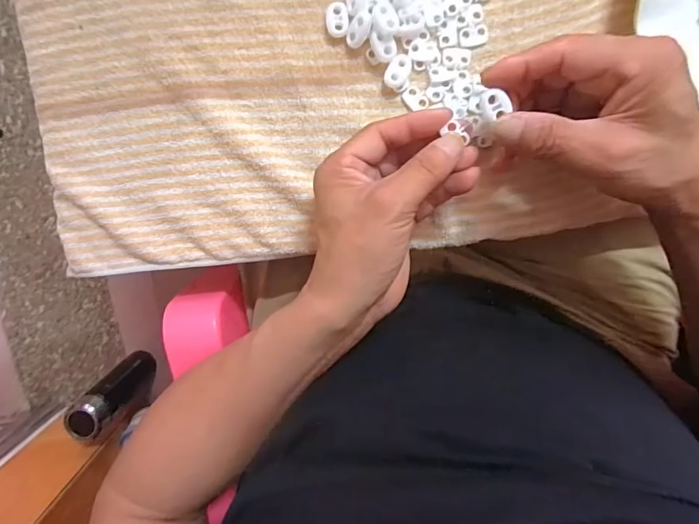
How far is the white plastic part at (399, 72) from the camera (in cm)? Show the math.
Opposite edges: (398, 54), (398, 91)
True size ≈ 2.6 cm
Apparent size = 91 - 54 = 37 px
Focal length ≈ 420 px
Depth = focal length × true size / apparent size = 420 × 2.6 / 37 = 29.5 cm
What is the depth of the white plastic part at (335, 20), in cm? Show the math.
Opposite edges: (336, 1), (338, 38)
True size ≈ 2.5 cm
Apparent size = √((338 - 336)² + (38 - 1)²) = 37 px
Depth = focal length × true size / apparent size = 420 × 2.5 / 37 = 28.4 cm
